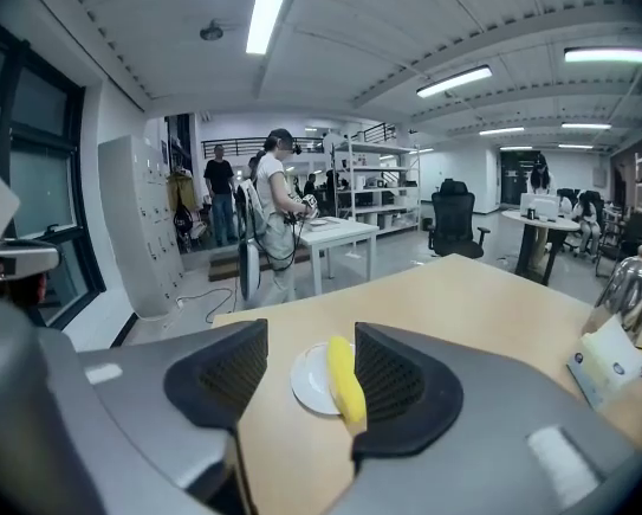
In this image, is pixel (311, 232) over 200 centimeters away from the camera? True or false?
False.
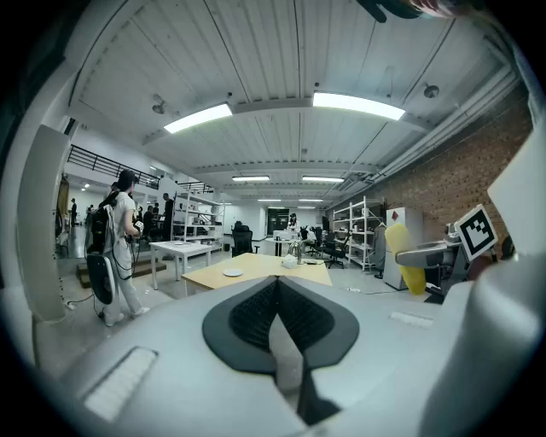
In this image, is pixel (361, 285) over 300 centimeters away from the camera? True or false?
False.
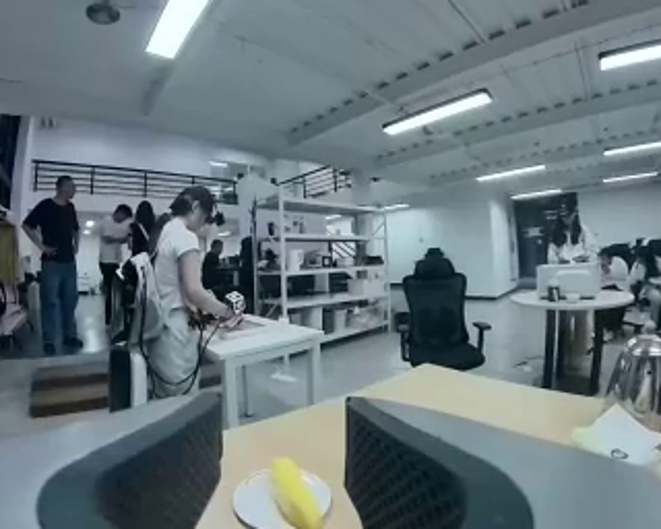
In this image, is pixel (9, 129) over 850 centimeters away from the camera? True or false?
False.
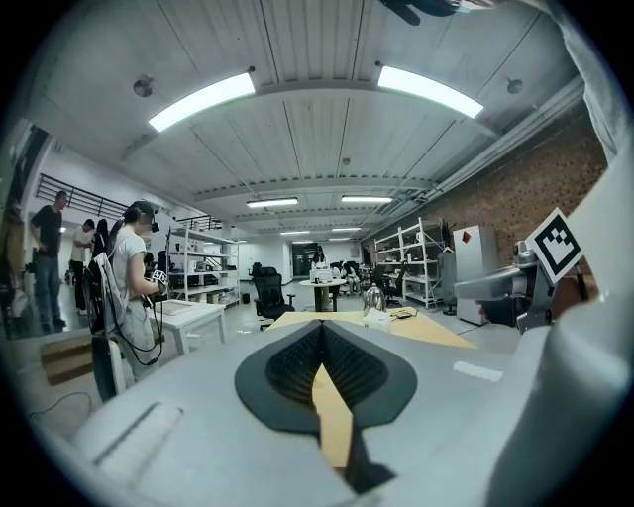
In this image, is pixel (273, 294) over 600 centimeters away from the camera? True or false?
False.
